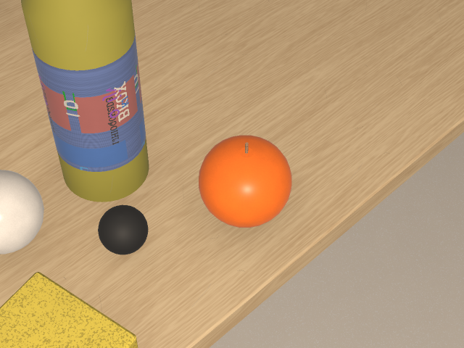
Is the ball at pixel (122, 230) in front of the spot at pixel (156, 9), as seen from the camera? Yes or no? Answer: yes
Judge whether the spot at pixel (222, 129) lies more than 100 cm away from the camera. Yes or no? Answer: no
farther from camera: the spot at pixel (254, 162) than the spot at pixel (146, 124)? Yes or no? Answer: no
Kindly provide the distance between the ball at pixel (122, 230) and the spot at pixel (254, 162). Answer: roughly 11.5 cm
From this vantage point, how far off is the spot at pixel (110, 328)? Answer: roughly 53.0 cm
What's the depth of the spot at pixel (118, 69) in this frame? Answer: roughly 53.6 cm
